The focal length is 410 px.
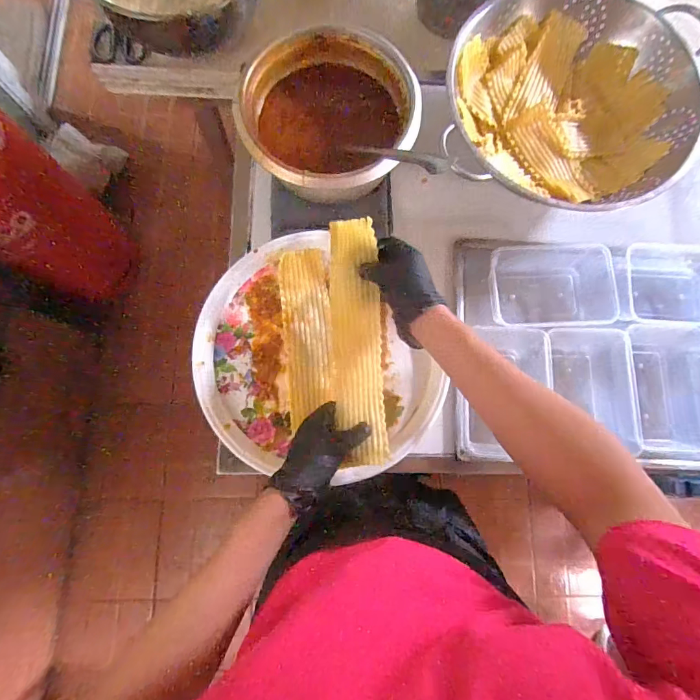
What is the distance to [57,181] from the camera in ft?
3.480

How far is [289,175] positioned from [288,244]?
0.368 feet

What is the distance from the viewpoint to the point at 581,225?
653mm

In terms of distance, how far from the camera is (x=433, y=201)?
0.639 metres

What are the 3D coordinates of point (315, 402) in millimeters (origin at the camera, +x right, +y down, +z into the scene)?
(-48, 73, 578)

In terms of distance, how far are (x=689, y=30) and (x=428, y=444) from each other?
68.6cm

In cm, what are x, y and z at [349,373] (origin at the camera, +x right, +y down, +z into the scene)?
(0.0, 3.1, 53.7)

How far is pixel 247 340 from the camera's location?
23.36 inches

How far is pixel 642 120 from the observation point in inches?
24.08

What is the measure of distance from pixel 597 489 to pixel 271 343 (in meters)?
0.426

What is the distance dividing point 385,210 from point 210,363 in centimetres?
34.2

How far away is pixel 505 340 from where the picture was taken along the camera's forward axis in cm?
61.4

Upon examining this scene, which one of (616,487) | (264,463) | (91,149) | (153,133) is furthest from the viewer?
(153,133)

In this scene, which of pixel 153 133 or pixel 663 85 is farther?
pixel 153 133

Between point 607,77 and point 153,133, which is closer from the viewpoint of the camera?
point 607,77

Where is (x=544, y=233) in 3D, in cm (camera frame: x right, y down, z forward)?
(30.6, -18.3, 64.6)

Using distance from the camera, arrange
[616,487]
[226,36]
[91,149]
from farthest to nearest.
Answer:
[91,149]
[226,36]
[616,487]

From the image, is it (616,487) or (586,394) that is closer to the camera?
(616,487)

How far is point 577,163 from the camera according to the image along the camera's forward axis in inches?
23.71

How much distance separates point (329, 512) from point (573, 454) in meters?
0.286

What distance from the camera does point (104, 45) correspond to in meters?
0.675

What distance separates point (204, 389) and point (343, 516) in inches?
9.73

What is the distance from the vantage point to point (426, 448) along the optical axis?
1.901 ft
